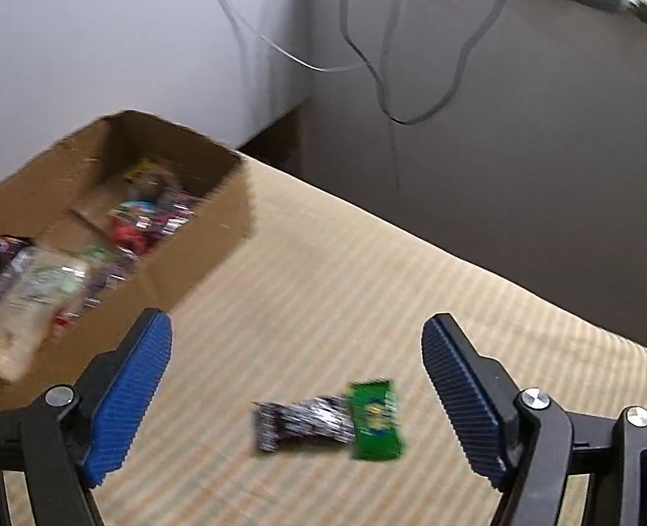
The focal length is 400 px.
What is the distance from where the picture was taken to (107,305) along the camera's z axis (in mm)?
190

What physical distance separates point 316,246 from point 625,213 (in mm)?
490

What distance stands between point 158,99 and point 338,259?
0.31 m

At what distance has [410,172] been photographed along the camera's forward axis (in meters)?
0.66

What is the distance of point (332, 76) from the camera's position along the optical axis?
62.0 centimetres

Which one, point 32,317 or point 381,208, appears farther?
point 381,208

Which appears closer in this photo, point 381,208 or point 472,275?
point 472,275

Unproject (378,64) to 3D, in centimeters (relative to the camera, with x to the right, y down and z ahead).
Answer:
(8.9, -29.9, 55.4)

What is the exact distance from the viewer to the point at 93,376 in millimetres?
79

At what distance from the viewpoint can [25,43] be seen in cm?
24.8

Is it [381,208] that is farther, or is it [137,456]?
[381,208]

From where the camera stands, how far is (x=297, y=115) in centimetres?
71.8

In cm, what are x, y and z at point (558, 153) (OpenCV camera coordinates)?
(33.6, -14.3, 48.3)

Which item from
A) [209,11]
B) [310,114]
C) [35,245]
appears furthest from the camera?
[310,114]

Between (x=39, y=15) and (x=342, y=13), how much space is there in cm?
43.5

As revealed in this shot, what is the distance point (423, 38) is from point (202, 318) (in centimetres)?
47.5

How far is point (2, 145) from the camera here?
0.28 m

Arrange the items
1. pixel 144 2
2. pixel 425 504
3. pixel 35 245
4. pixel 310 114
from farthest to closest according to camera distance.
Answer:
pixel 310 114
pixel 144 2
pixel 35 245
pixel 425 504

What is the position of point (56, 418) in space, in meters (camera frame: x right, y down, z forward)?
(-0.052, 0.033, 0.063)

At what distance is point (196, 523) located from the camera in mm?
170

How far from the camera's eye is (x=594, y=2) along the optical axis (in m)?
0.32

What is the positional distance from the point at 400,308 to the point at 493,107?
0.39 metres

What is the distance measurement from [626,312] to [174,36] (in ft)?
2.68
